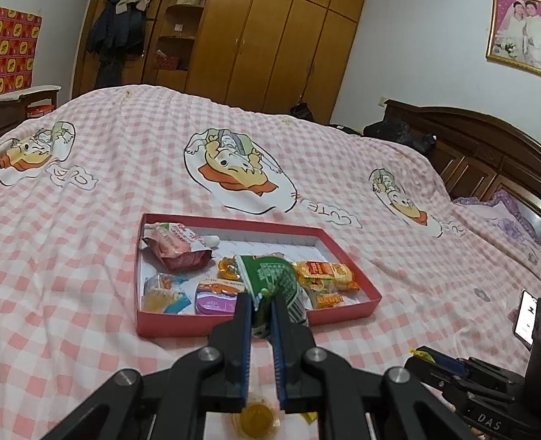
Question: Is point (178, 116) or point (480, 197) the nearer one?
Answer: point (178, 116)

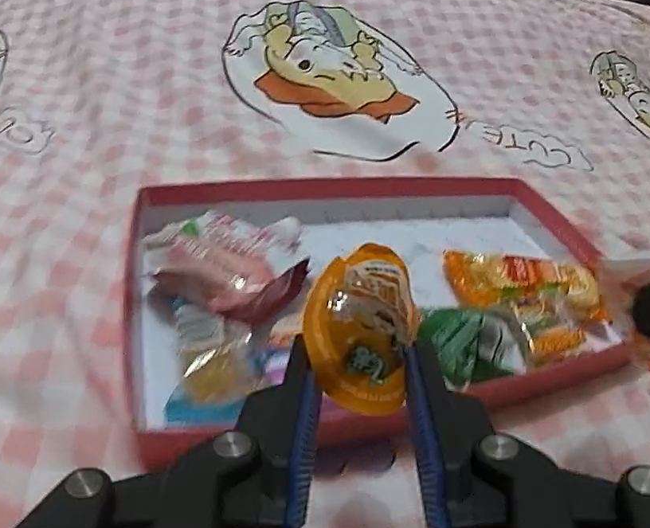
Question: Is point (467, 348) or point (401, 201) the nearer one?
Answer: point (467, 348)

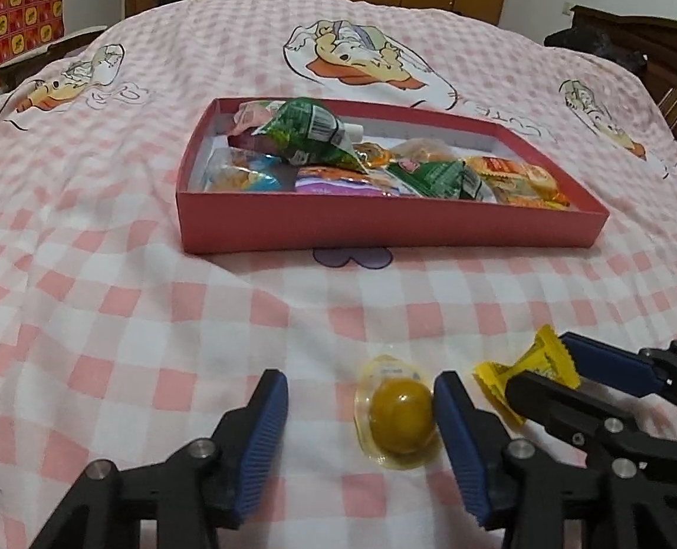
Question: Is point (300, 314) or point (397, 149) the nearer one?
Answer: point (300, 314)

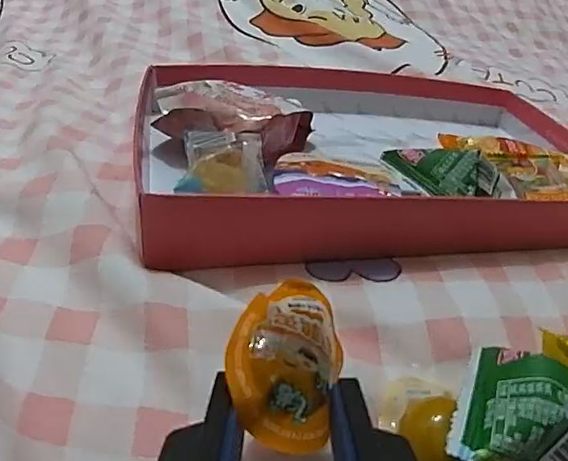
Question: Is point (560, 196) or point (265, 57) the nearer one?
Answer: point (560, 196)

